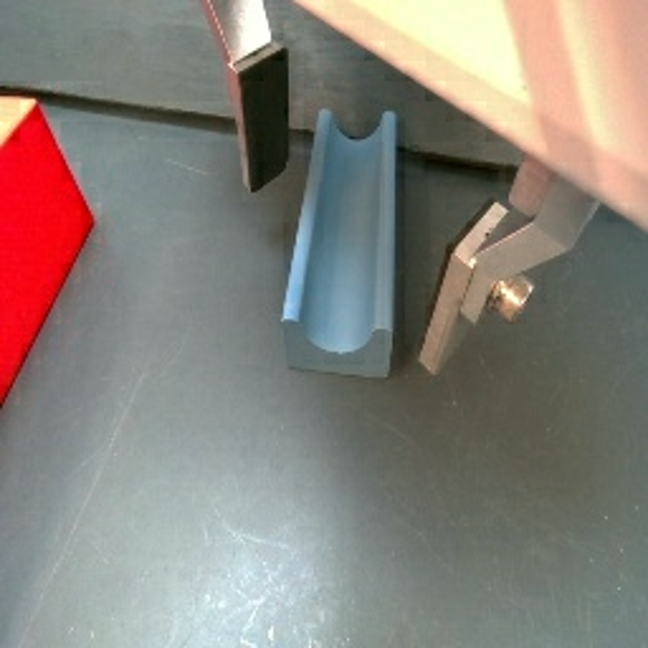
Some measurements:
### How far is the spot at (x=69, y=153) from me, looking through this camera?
23.0 cm

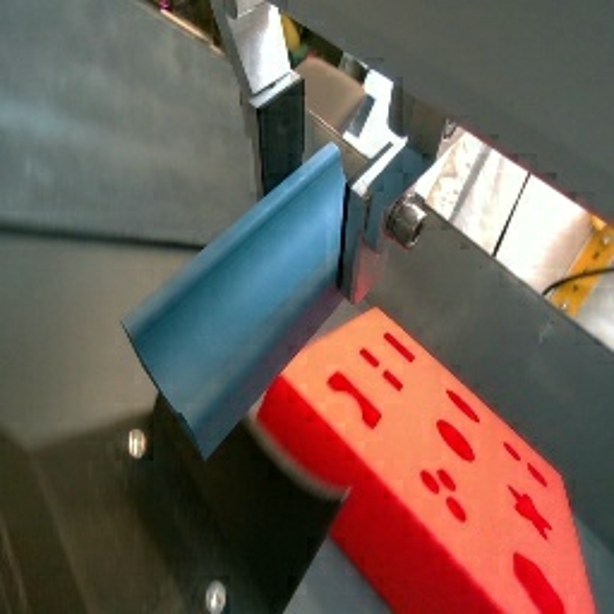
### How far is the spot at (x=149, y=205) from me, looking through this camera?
38.6 cm

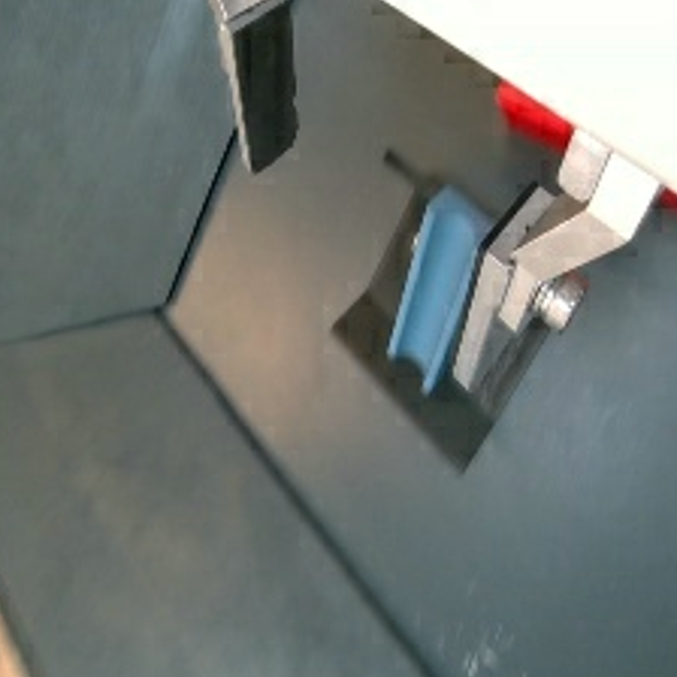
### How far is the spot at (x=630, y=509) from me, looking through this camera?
29.5 cm

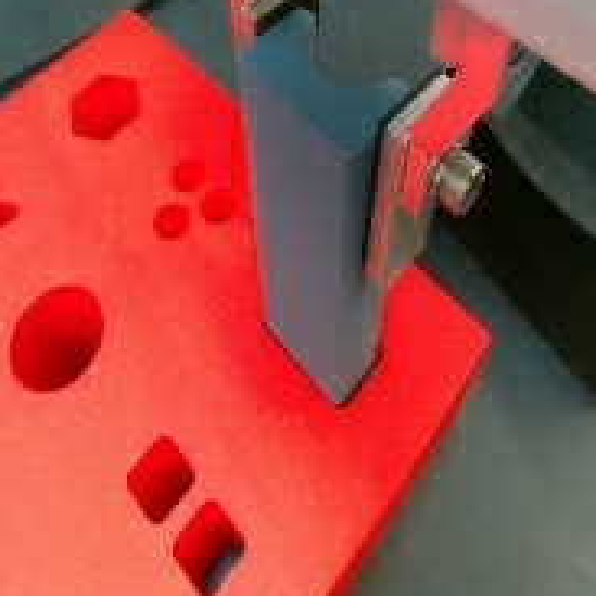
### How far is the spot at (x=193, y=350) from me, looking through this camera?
18.9 cm

